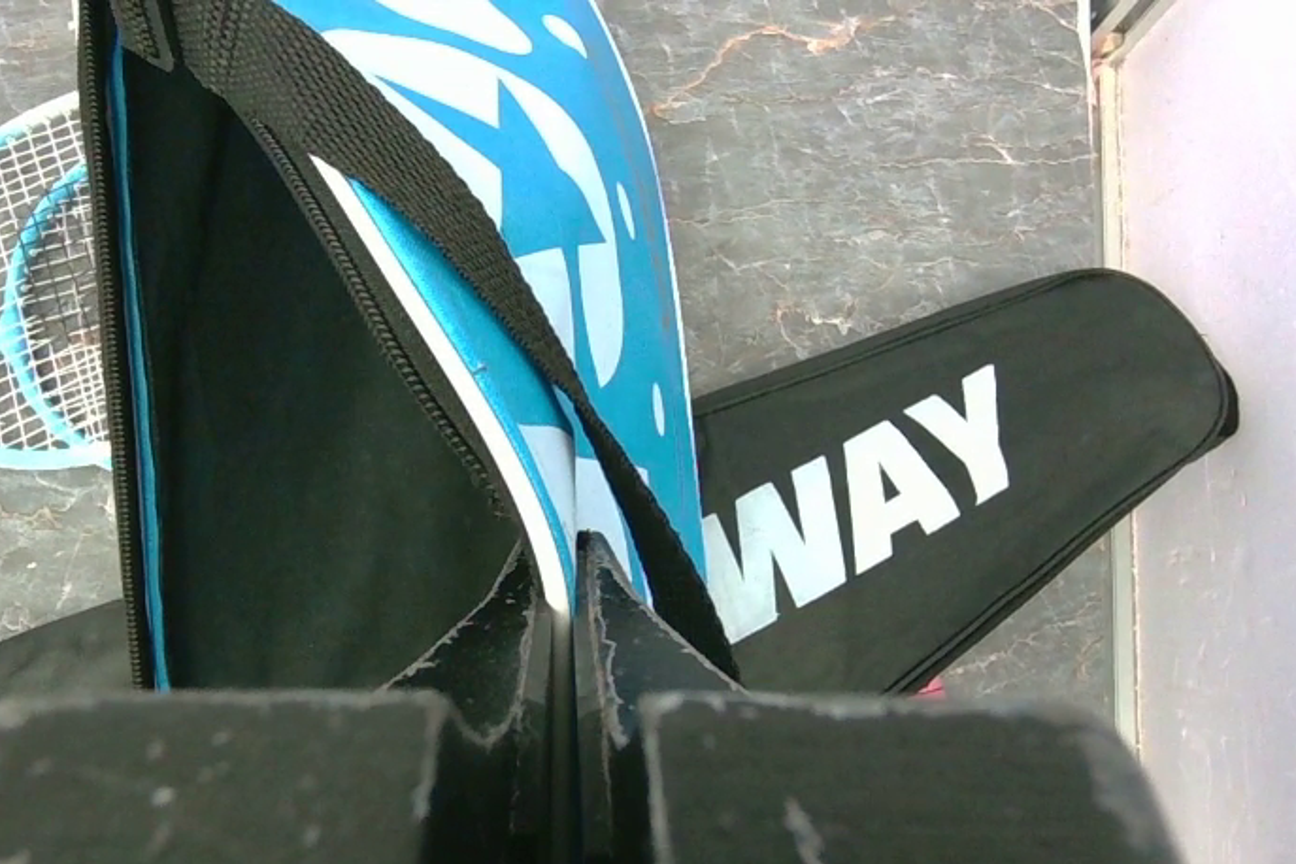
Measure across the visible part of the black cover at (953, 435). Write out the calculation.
Real size ≈ 12.6 cm
Opposite edges: (913, 323), (1015, 607)
Size in pixels = sqrt((1015 - 913)^2 + (607 - 323)^2) = 302 px
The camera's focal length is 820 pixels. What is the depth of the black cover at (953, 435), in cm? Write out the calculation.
Distance from the camera = focal length * real size / size in pixels = 820 * 12.6 / 302 = 34.2 cm
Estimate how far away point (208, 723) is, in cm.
3.4
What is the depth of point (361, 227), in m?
0.122
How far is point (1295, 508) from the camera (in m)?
0.324
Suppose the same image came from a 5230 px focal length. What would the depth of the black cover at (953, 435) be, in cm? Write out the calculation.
Distance from the camera = focal length * real size / size in pixels = 5230 * 12.6 / 302 = 218.2 cm
